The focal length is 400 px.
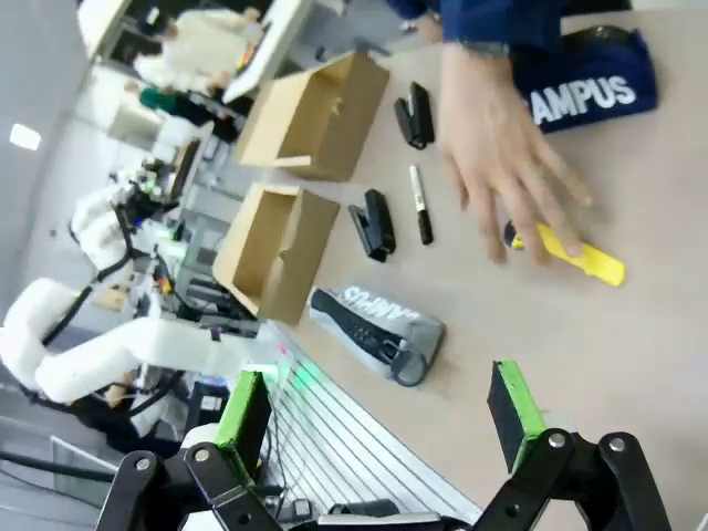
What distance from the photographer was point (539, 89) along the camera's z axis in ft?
1.226

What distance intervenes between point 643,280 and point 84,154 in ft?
21.152

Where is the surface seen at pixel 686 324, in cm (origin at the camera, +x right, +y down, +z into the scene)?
(27.5, 4.2, 25.2)

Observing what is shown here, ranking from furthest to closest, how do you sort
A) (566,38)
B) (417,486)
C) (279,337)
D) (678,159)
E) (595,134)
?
(279,337) > (417,486) > (595,134) > (566,38) > (678,159)

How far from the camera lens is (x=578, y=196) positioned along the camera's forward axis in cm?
31.7

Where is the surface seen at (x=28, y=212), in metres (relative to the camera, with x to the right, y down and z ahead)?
(-4.510, -0.838, 4.223)

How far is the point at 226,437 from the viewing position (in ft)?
0.345

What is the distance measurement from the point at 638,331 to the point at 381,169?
480mm

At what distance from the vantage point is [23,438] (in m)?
3.426

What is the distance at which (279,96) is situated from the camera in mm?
907

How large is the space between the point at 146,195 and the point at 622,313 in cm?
105.2

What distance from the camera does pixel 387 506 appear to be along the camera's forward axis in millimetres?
612

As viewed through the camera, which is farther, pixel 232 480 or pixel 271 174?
pixel 271 174

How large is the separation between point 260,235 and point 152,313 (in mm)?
2060

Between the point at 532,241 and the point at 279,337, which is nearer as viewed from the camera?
the point at 532,241

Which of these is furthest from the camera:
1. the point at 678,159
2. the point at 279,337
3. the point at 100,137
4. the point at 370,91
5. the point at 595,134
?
the point at 100,137

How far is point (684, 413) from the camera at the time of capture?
0.768 feet

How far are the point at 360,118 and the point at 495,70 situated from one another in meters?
0.441

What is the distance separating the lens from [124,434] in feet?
8.025

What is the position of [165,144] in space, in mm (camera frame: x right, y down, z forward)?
(-2916, -1992, 5533)

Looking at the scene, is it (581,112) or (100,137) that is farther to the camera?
(100,137)

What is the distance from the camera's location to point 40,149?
4.024 metres

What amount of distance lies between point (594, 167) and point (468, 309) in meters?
0.212
